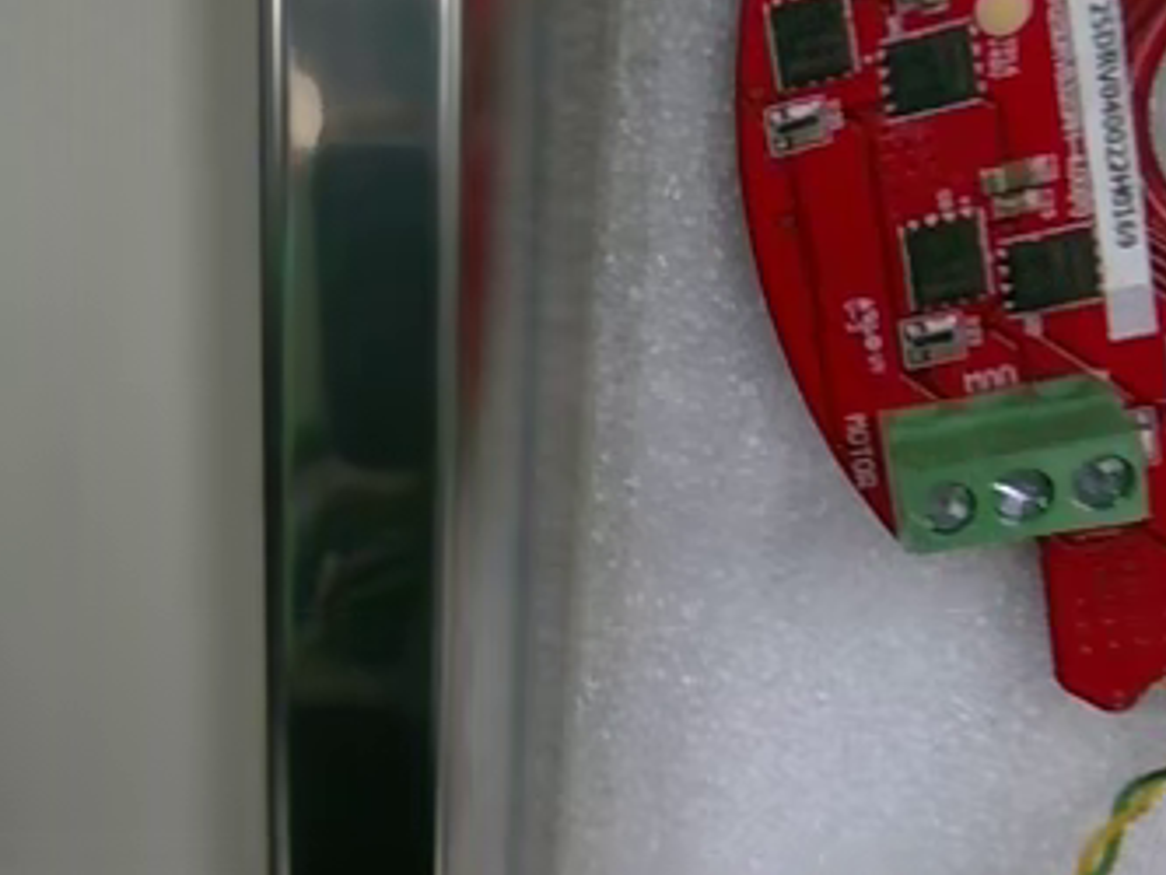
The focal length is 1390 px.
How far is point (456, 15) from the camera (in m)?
0.082
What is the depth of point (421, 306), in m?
0.085
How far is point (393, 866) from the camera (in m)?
0.093
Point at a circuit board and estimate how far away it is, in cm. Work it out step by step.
Position in the image: (975, 194)
Opposite edges: (737, 101), (1150, 101)
Span in pixels = 1150 − 737 = 413 px
Actual span ≈ 2.8 cm
Distance = focal length × actual span ÷ span in pixels = 1390 × 2.8 ÷ 413 = 9.4 cm
